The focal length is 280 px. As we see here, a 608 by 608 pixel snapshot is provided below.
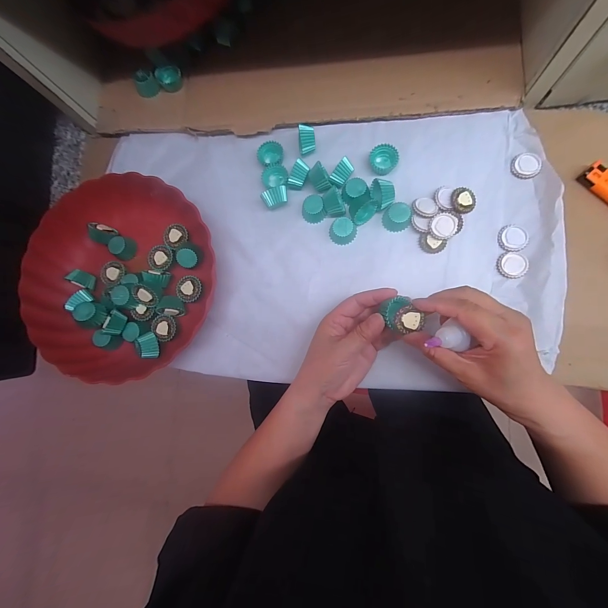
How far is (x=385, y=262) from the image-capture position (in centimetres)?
32.2

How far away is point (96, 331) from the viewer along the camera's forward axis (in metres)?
0.34

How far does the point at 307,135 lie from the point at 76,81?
31.9 cm

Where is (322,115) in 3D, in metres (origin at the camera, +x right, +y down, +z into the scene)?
(0.023, -0.238, 0.350)

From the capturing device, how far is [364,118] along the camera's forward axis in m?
0.34

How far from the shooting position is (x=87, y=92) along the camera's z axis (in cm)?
38.0

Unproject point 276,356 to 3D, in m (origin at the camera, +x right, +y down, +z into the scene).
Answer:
(-0.034, 0.063, 0.334)

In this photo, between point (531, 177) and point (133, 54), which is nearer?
point (531, 177)

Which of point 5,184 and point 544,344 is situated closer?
point 544,344

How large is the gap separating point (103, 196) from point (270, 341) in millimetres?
286

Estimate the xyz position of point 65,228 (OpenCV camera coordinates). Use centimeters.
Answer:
(-30.9, -9.8, 35.9)

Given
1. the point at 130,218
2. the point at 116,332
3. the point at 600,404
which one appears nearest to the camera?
the point at 116,332

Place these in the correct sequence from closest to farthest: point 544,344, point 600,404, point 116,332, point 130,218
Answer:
point 544,344, point 116,332, point 130,218, point 600,404

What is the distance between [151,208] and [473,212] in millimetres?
395

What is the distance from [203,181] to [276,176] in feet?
0.32

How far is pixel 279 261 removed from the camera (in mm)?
341

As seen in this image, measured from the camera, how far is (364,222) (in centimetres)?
32.7

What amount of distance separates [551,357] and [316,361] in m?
0.23

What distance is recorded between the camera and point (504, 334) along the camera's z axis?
0.20 meters

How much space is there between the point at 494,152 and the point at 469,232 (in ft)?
0.32

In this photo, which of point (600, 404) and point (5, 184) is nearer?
point (5, 184)

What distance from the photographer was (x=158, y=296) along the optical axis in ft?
1.08

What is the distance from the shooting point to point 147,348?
0.33m
